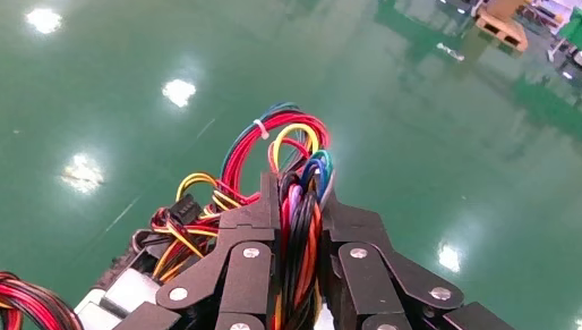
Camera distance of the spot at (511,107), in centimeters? 374.2 cm
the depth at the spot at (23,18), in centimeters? 198.7 cm
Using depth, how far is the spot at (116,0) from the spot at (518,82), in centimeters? 327.9 cm
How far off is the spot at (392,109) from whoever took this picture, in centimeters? 291.8 cm
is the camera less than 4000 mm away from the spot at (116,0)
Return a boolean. true
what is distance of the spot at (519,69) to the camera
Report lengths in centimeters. 447.4 cm
